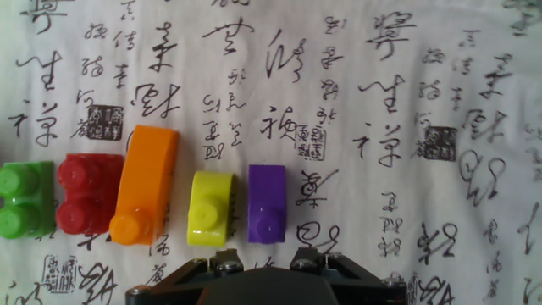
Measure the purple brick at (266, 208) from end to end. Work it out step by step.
Real span ≈ 6.6 cm
Opposite edges: (266, 243), (268, 165)
Span in the image = sqrt((268 - 266)^2 + (243 - 165)^2) = 78 px
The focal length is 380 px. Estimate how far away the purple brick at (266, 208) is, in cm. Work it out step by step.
Depth = focal length * real span / span in the image = 380 * 6.6 / 78 = 32.2 cm
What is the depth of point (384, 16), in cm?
35.0
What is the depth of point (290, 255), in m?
0.343
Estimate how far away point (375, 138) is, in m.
0.349
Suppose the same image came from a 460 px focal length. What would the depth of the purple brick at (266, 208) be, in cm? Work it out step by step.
Depth = focal length * real span / span in the image = 460 * 6.6 / 78 = 38.9 cm
